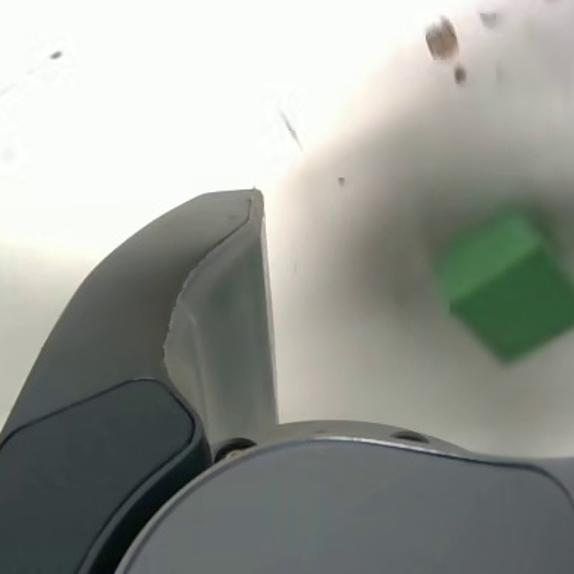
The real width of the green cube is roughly 4 cm.
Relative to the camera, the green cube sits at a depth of 21 cm.
